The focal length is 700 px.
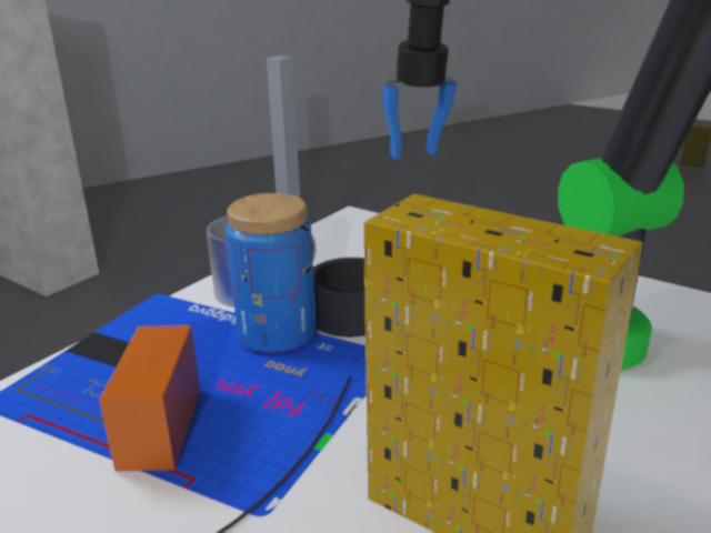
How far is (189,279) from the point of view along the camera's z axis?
2491mm

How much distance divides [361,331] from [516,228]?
1.096 feet

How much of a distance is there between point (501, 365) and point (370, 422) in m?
0.120

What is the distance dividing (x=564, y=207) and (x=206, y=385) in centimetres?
36.5

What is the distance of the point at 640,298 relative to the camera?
0.774m

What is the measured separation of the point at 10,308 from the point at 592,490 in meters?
2.291

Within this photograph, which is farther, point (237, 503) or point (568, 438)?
point (237, 503)

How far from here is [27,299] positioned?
93.55 inches

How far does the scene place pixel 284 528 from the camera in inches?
19.07

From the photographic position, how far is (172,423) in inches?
21.02

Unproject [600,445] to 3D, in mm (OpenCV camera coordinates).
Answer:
(147, 108, 419)

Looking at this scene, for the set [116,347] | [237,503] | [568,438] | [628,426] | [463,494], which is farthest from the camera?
[116,347]

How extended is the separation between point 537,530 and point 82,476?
0.338 m

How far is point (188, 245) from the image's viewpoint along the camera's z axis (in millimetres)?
2759

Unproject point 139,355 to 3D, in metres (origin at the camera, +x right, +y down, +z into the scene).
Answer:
(-0.173, 0.072, 0.559)

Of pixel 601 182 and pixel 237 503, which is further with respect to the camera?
pixel 601 182

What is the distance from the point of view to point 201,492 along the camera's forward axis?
0.516 m

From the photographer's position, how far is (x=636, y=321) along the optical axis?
660 millimetres

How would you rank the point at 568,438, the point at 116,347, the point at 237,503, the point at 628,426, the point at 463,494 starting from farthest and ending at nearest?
the point at 116,347, the point at 628,426, the point at 237,503, the point at 463,494, the point at 568,438

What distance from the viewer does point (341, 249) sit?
0.909 m

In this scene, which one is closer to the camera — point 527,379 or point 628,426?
point 527,379

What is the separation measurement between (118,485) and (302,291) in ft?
0.775

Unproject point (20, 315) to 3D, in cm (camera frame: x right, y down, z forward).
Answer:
(-109.2, 16.1, 227.2)
